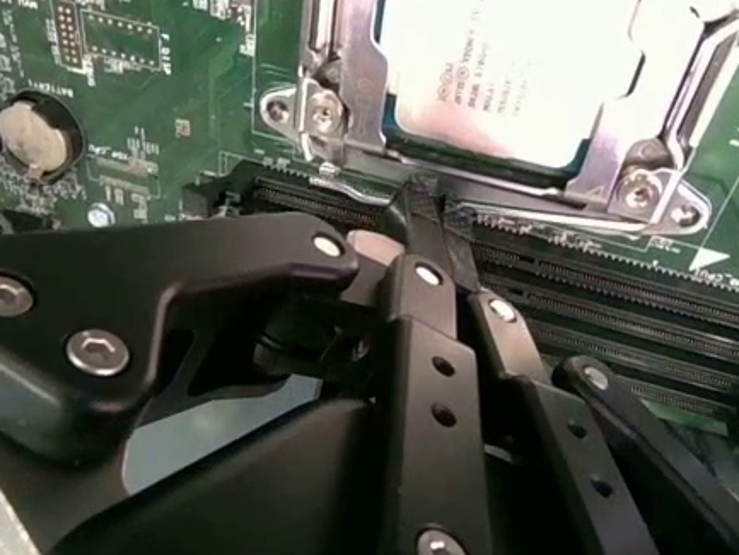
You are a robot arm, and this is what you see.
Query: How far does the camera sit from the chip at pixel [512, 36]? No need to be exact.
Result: roughly 13cm
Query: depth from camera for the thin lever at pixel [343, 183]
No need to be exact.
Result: roughly 16cm
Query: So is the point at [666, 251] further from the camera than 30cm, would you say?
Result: no
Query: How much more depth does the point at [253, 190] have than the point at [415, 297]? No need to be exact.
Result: roughly 6cm
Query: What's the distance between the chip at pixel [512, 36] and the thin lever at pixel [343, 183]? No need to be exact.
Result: roughly 5cm
